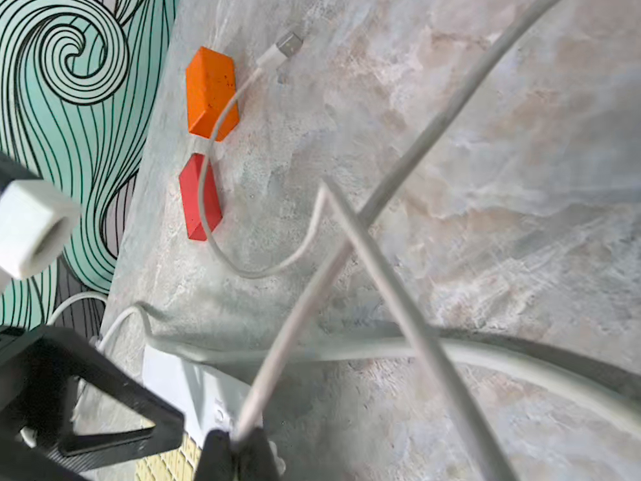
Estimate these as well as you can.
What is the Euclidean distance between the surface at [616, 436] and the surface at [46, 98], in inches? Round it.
~21 inches
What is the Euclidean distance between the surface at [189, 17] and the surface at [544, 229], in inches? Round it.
~15 inches
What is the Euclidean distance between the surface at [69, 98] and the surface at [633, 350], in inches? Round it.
~21 inches
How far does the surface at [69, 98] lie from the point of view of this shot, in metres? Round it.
~0.46 metres
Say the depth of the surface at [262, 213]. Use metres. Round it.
~0.26 metres
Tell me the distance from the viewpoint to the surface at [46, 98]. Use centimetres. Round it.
~44 centimetres
